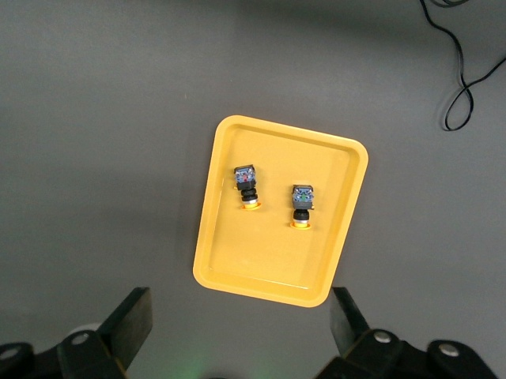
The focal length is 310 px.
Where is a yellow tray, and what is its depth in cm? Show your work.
Pixel: (250, 254)
Edge pixels: (260, 297), (295, 128)
Span in the image = √((295 - 260)² + (297 - 128)²) = 173 px
True span ≈ 33.3 cm
Depth = focal length · true span / span in the image = 310 · 33.3 / 173 = 59.7 cm
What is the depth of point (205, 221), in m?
0.562
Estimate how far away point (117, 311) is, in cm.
12.6
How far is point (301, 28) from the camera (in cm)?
50.0
